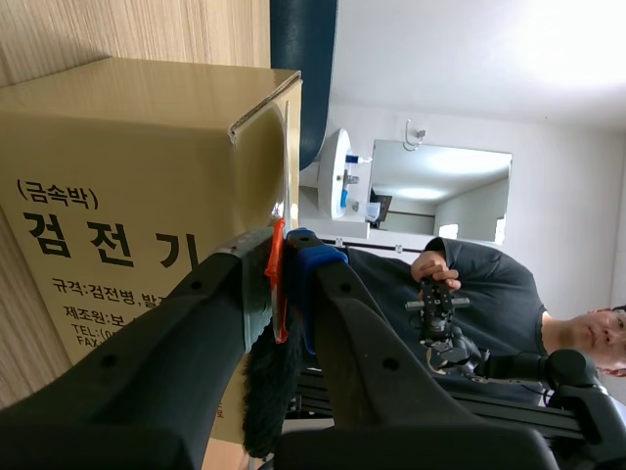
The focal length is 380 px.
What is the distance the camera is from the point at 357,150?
276.3cm

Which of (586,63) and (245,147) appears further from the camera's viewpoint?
(586,63)

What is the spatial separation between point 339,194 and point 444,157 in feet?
2.75

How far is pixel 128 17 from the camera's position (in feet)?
0.70

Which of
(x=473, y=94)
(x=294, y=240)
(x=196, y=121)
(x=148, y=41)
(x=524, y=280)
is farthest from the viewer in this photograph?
(x=473, y=94)

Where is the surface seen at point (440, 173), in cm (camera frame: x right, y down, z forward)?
(94.0, -45.5, 295.1)

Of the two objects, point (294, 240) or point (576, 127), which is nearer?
point (294, 240)

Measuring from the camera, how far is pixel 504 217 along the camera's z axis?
2.59 meters

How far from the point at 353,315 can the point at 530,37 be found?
2.06 metres

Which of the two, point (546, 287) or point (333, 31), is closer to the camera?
point (333, 31)

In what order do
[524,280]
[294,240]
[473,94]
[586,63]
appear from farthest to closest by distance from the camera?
[473,94], [586,63], [524,280], [294,240]

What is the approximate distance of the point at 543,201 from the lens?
2.55m

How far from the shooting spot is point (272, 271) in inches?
3.51

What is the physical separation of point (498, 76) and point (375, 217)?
113.0cm

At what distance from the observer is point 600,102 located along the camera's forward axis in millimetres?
2159

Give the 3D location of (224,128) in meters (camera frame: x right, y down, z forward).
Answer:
(-0.029, -0.032, 0.116)

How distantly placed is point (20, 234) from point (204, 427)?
131 millimetres

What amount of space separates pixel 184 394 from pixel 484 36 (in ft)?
6.75

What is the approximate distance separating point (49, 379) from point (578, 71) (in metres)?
2.39

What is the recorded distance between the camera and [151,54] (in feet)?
0.79

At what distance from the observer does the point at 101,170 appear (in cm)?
12.9

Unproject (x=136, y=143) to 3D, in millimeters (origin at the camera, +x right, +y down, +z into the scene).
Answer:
(-58, -29, 121)

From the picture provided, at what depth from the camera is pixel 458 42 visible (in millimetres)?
1806
